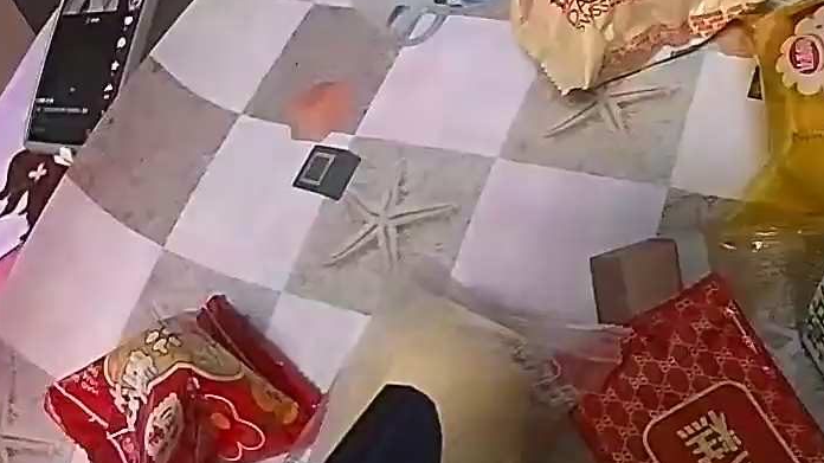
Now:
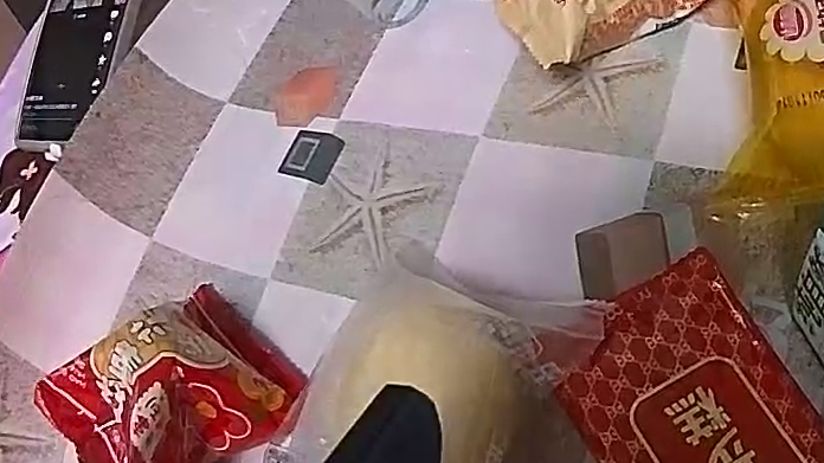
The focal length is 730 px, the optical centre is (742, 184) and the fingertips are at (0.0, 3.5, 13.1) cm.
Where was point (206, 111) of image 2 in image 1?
[220, 122]
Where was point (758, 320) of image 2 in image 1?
[768, 345]
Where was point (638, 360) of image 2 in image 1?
[652, 383]
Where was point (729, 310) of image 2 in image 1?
[741, 336]
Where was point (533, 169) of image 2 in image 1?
[548, 192]
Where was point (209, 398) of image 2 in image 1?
[223, 410]
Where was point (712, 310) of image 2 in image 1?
[724, 335]
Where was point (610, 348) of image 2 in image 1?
[624, 371]
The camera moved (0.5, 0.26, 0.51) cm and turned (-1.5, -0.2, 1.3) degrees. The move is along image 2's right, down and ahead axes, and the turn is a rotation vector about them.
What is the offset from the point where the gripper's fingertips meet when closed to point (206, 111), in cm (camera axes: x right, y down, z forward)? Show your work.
Match in image 1: (220, 122)
Lens distortion: too large to triangulate
Depth by eye ≈ 23.8 cm
Right of the camera ≈ -21.9 cm
Down from the camera ≈ -3.0 cm
From the fingertips = (right, down, depth) − fingertips = (-21.9, -3.0, 23.8) − (0.0, 3.5, 13.1) = (-21.9, -6.5, 10.7) cm
Between the fingers? no
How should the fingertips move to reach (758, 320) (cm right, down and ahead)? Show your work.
Match in image 1: (768, 345)
Lens distortion: small
With the camera's turn undone = (768, 345) rotated by (1.5, 0.2, -1.3) degrees = (774, 324)
Shift in x = 774 − 758 = 16 px
Pixels from centre = 774 − 742 = 32 px
Depth = (focal length × move right − pixels from centre × move ahead) / shift = (730 × 0.5 − 32 × 0.51) / 16 = (365 − 16.32) / 16 = 348.68 / 16 = 21.8 cm
Right of the camera = (x − centre x) × depth / focal length = (758 − 742) × 21.8 / 730 = 0.5 cm
Down from the camera = (y − centre y) × depth / focal length = (320 − 184) × 21.8 / 730 = 4.1 cm
From the fingertips = (right, down, depth) − fingertips = (0.5, 4.1, 21.8) − (0.0, 3.5, 13.1) = (0.5, 0.6, 8.7) cm
Between the fingers? no
